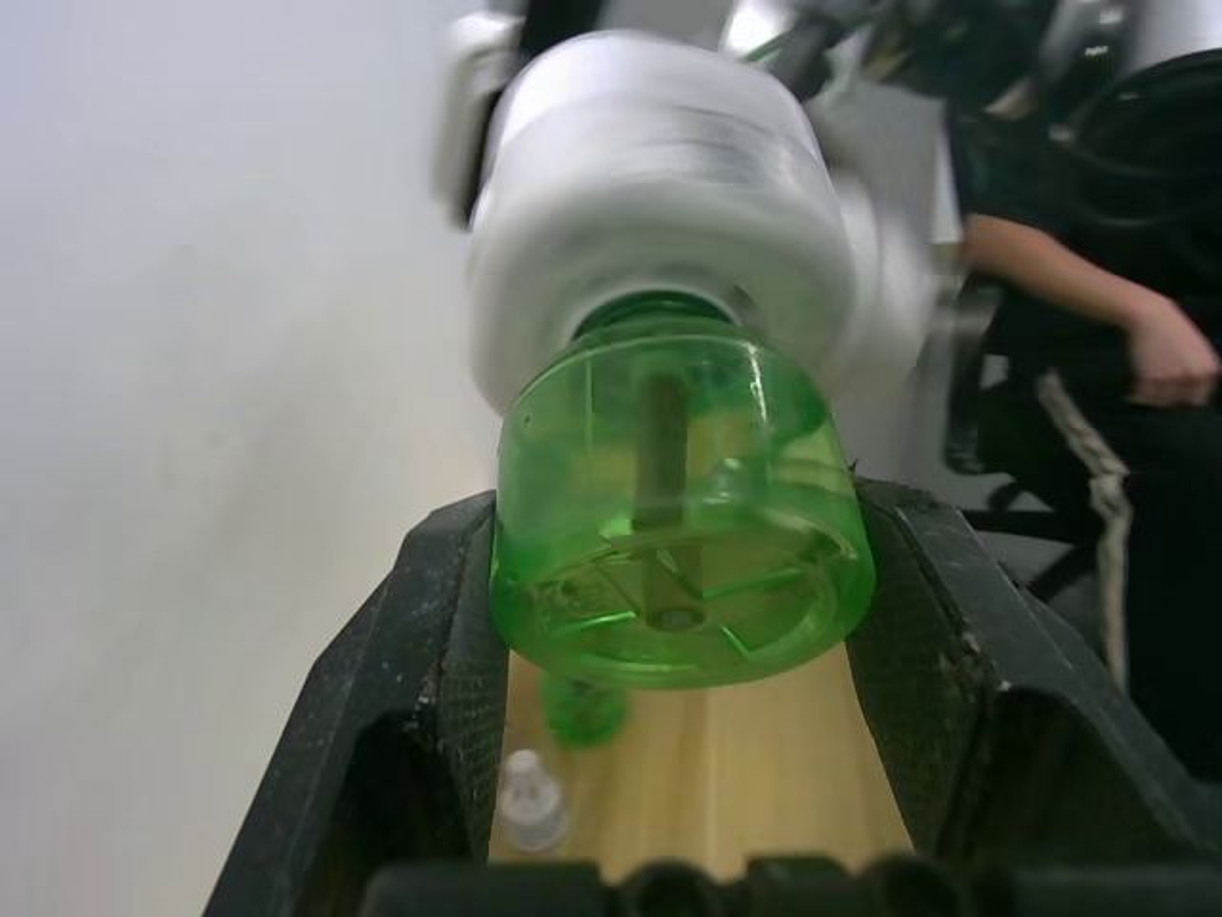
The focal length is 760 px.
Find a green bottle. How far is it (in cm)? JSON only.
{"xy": [680, 535], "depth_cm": 7.1}
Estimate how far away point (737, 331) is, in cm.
8.2
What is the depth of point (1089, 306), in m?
0.86
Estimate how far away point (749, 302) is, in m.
0.10
